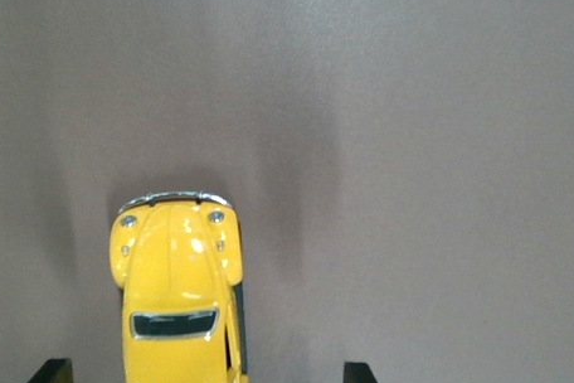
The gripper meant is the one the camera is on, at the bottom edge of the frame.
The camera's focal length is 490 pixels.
Query: which direction should the robot hand go, and how much, to face the car seen at <175, 240> straight on
Result: 12 mm to the left and 45 mm up should do it.
Query: How much more must the gripper move forward for its fingers to be level with the car seen at <175, 240>?
Result: Looks like 6 mm.
